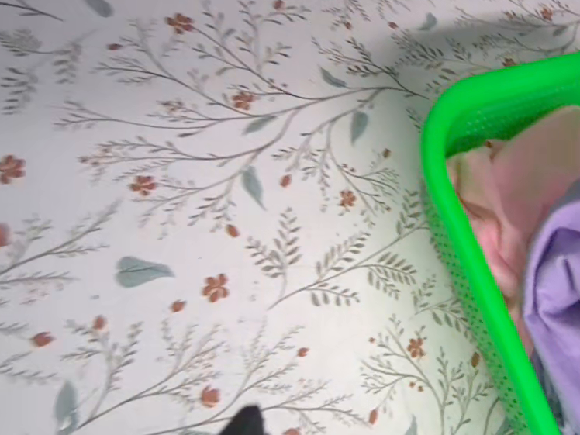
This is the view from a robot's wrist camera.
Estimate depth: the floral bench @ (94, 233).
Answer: Maybe 0.377 meters.
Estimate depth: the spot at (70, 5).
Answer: Maybe 0.420 meters.
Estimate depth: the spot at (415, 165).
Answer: Maybe 0.425 meters.
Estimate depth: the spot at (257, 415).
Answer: Maybe 0.102 meters.
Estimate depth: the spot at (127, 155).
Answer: Maybe 0.394 meters.
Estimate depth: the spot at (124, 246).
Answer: Maybe 0.377 meters.
